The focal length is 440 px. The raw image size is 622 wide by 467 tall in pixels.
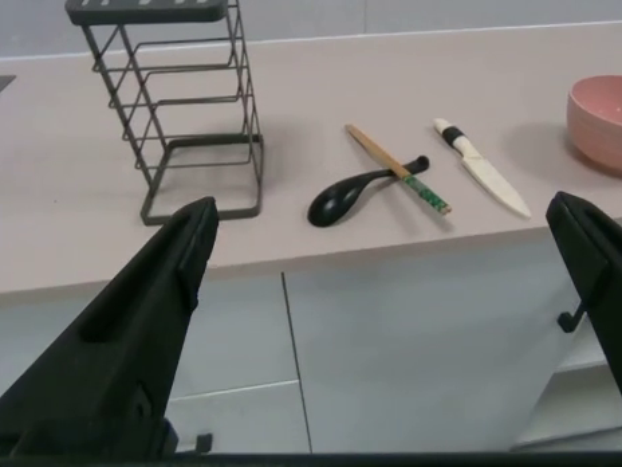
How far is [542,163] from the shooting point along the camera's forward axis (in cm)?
49.1

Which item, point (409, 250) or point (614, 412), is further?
point (614, 412)

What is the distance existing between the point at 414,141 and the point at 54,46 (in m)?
0.696

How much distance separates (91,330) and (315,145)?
1.585 ft

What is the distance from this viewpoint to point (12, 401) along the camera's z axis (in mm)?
72

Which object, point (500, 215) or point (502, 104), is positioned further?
point (502, 104)

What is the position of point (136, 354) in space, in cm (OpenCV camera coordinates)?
(-3.1, 2.2, 8.2)

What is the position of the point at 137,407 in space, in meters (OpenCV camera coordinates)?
(-0.031, 0.032, 0.084)

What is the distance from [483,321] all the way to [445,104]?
31.3 centimetres

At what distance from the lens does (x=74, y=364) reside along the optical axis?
7.8cm

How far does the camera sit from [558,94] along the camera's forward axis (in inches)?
24.77

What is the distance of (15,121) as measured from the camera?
64.8 cm

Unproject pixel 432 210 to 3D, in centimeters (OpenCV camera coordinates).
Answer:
(12.4, -2.4, 43.7)

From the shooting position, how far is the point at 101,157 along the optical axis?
21.98 inches

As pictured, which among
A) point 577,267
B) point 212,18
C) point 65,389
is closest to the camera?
point 65,389

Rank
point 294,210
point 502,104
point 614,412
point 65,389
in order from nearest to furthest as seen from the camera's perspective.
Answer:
point 65,389
point 294,210
point 502,104
point 614,412

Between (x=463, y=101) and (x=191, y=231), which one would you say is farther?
(x=463, y=101)

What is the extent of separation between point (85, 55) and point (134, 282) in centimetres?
89.3

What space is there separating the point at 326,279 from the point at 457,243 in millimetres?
133

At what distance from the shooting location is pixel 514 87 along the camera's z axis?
2.141 ft

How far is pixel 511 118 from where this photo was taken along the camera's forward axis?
22.68 inches

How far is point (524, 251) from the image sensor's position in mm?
441

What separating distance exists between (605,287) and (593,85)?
1.725 ft
